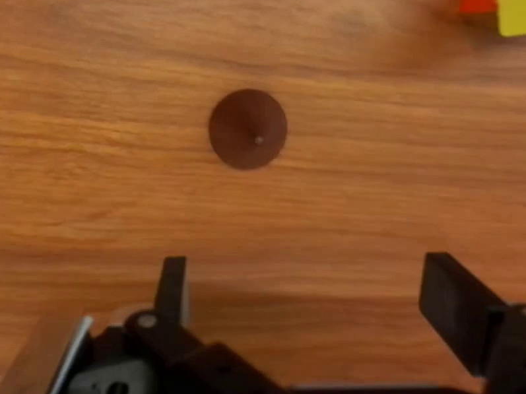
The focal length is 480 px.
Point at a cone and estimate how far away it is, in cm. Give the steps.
Pixel: (245, 131)
Opposite edges: (248, 88), (248, 169)
Apparent size = 169 - 88 = 81 px
Real size ~ 3.9 cm
Depth = focal length * real size / apparent size = 480 * 3.9 / 81 = 23.1 cm
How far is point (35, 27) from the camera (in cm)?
22.1
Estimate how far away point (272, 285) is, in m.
0.264
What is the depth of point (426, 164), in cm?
24.7
